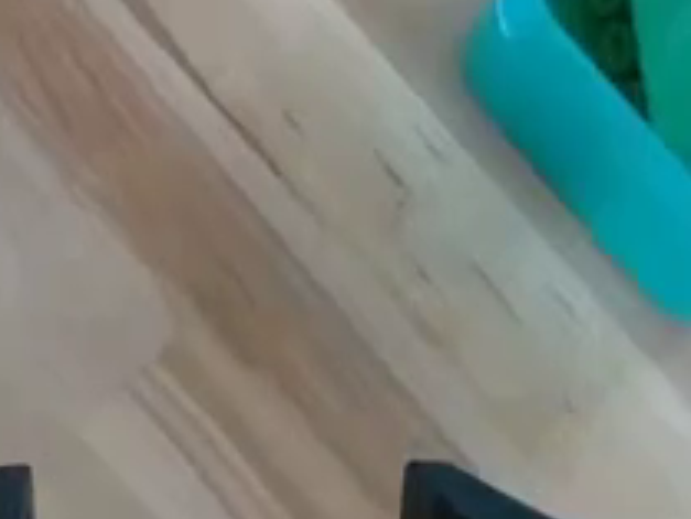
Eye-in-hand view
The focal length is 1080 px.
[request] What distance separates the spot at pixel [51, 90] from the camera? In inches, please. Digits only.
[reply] 11.3
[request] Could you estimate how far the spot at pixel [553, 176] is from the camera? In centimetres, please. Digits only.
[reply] 32.1
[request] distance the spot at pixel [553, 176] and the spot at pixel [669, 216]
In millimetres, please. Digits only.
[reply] 44
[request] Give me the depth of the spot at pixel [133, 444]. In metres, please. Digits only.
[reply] 0.285
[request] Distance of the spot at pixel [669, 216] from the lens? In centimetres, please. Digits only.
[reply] 28.4
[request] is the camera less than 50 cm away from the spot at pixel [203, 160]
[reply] Yes
